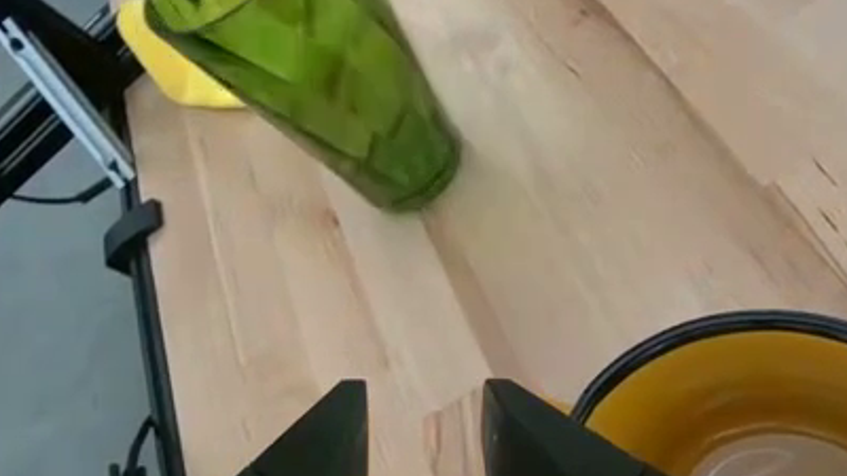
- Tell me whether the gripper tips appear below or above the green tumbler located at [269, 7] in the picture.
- In the picture, the gripper tips are below the green tumbler located at [269, 7].
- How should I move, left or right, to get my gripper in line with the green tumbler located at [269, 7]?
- Pretty sure it's left.
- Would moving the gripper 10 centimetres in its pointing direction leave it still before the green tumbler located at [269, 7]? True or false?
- True
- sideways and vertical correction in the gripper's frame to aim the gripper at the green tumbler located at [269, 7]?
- You'd move 5.0 centimetres left and 6.4 centimetres up.
